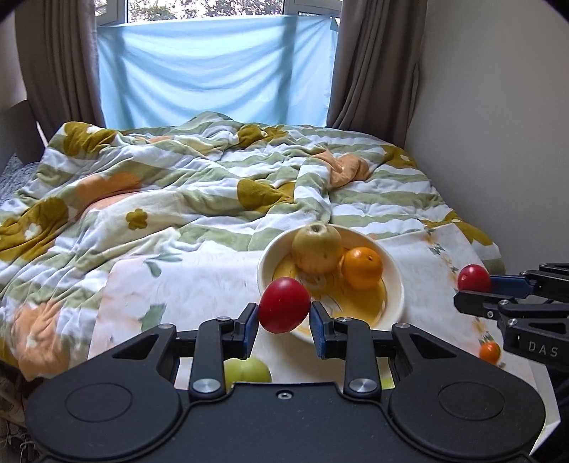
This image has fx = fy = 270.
What's the camera's distance to point (484, 129)?
Answer:
approximately 0.729 m
Looking at this photo, what's the depth of point (174, 109)?
Answer:
approximately 1.217 m
Tell me if point (205, 115) is beyond 2.7 m from the camera. Write 1 for yes and 0 for no.
Answer:
0
What's the camera's distance to point (288, 86)?
Answer:
approximately 1.256 m
